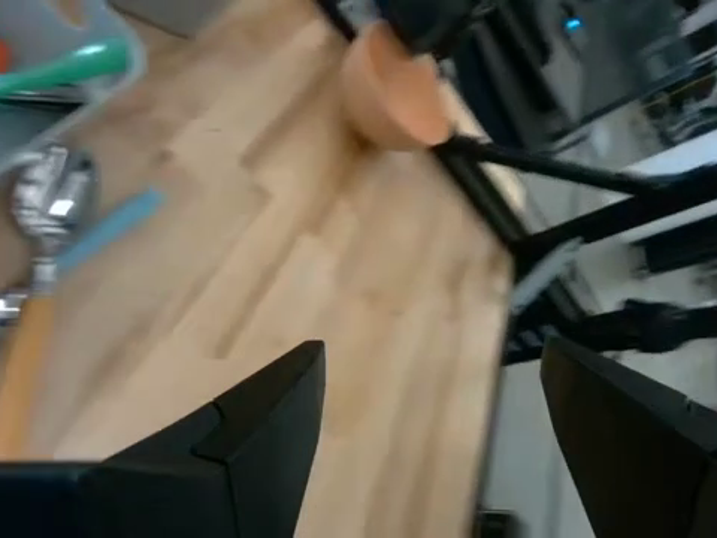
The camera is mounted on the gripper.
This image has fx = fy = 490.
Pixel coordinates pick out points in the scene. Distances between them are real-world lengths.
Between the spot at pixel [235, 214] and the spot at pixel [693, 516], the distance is 39 centimeters.
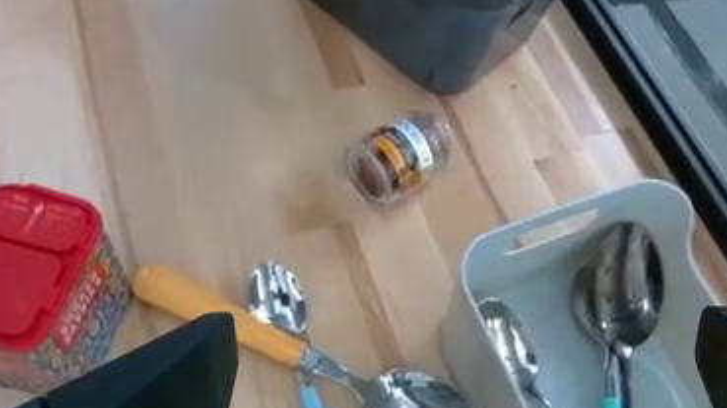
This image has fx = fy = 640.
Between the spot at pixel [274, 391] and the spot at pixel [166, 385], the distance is 25 centimeters.
